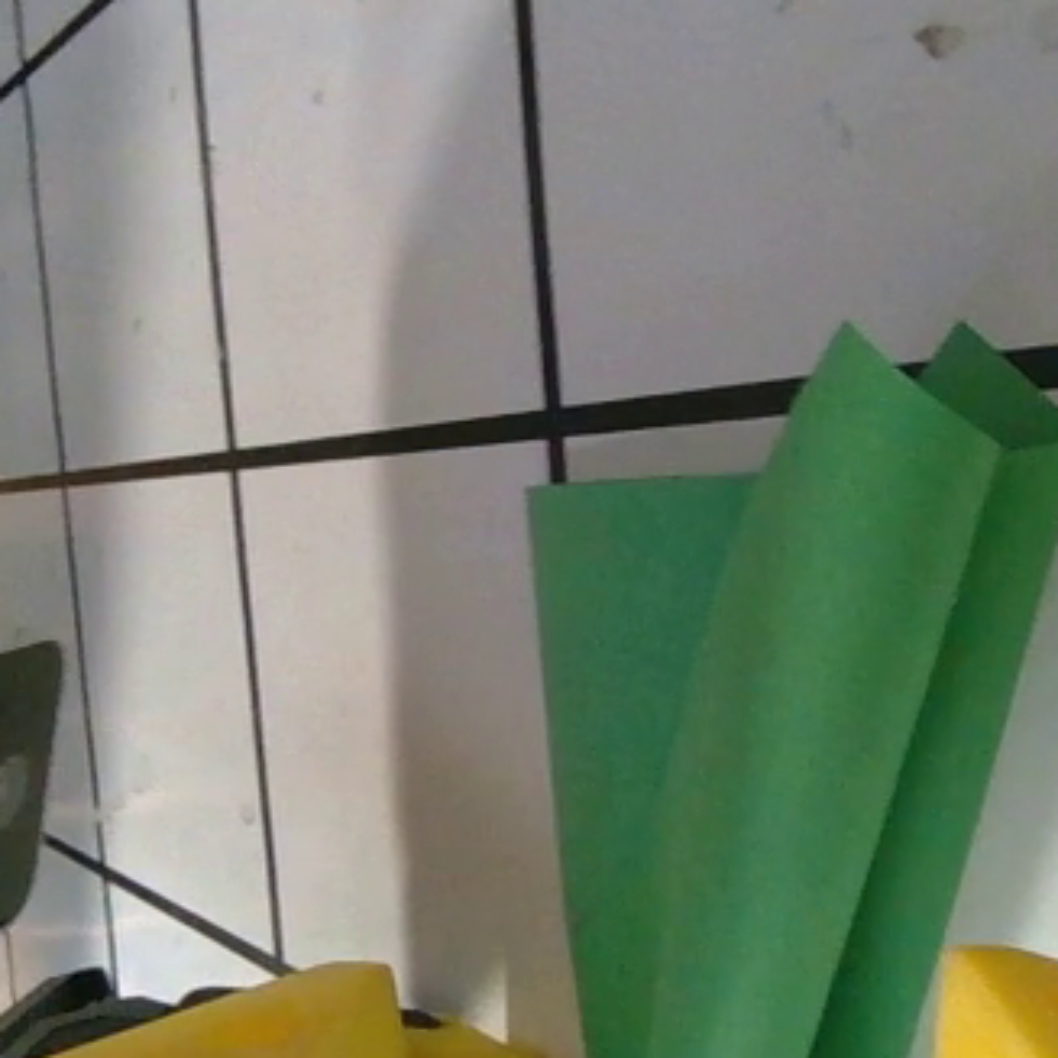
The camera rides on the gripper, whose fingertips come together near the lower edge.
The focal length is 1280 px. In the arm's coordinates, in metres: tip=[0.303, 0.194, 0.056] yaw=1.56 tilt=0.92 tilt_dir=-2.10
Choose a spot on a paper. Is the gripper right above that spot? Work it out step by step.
Paper: pixel (797, 736)
Where the gripper would land: (1015, 882)
Error right in the image ≈ -0.014 m
Error up in the image ≈ 0.014 m
Image right, in the arm's axes = (cos(yaw), sin(yaw)) = (cos(1.56), sin(1.56)) = (0.011, 1.000)
Image up, in the arm's axes = (-sin(yaw), cos(yaw)) = (-1.000, 0.011)
Move = error right × image right + error up × image up = -0.014 × (0.011, 1.000) + 0.014 × (-1.000, 0.011) = (-0.014, -0.014) m
Goal = tip + move = (0.303, 0.194) + (-0.014, -0.014) = (0.289, 0.180) m
Distance to move = √((-0.014)² + (-0.014)²) = 0.01980 m
Lined up (within 0.02 m)? 0.01980 < 0.02, so yes
